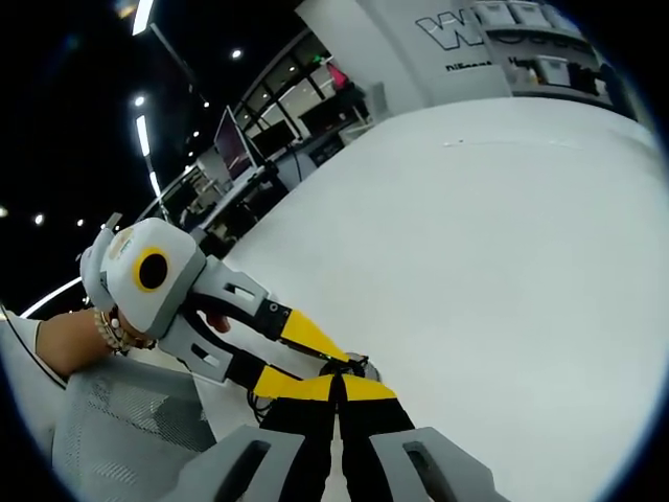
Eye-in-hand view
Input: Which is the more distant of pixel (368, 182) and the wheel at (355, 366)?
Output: pixel (368, 182)
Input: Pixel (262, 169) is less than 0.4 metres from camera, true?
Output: no
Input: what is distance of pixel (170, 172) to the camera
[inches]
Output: approximately 143.7 inches
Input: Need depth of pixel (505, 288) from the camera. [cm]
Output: approximately 13.1 centimetres
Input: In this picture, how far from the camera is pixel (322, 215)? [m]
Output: approximately 0.384 metres
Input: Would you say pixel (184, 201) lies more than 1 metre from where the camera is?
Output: yes
